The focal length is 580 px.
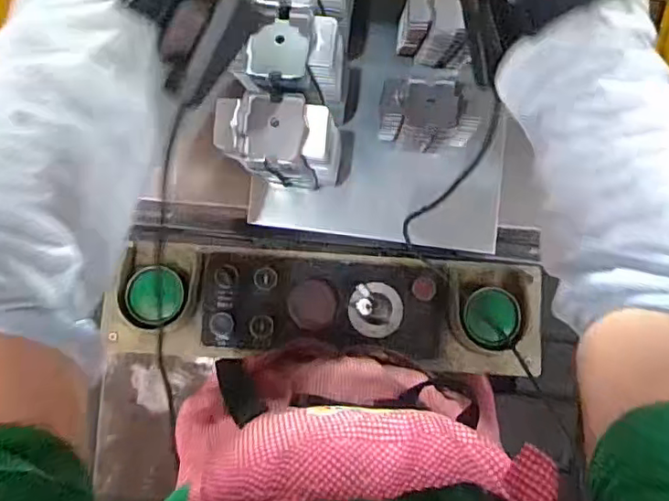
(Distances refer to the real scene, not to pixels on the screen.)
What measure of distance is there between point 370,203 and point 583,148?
31.8 centimetres

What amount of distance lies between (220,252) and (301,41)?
0.35 m

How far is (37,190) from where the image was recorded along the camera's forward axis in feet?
0.92

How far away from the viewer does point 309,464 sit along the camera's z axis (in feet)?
0.99

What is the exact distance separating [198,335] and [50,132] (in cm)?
48.3

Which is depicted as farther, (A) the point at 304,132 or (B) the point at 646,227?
(A) the point at 304,132

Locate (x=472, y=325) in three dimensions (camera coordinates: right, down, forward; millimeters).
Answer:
(170, 92, 712)

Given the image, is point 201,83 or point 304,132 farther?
point 304,132

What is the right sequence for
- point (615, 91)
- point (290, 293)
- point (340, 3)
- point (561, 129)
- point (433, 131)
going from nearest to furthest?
1. point (615, 91)
2. point (561, 129)
3. point (340, 3)
4. point (433, 131)
5. point (290, 293)

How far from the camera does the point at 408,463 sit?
306mm

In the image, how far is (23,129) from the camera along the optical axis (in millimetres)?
276

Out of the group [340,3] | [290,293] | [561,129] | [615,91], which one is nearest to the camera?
[615,91]

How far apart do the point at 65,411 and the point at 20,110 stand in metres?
0.15

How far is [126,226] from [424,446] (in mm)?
207

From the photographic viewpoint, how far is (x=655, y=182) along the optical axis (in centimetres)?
30.8

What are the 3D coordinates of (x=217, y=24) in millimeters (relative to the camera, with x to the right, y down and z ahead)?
(-64, -123, 315)

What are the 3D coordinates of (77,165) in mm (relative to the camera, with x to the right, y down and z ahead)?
(-131, -44, 296)

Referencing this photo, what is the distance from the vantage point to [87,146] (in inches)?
11.70

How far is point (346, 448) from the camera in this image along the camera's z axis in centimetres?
31.6

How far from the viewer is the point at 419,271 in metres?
0.75

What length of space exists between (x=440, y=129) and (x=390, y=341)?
296 millimetres

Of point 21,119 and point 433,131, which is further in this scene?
point 433,131

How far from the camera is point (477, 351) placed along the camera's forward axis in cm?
74.0
